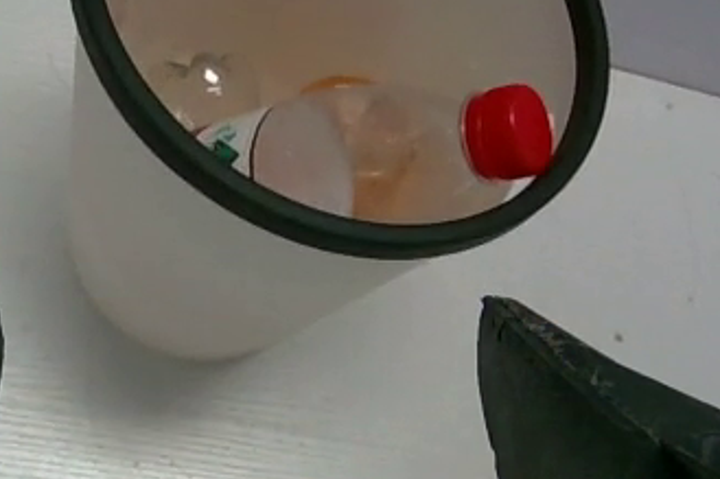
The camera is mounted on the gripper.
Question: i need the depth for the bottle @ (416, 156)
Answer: 0.338 metres

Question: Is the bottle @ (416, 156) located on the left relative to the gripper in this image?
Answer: nope

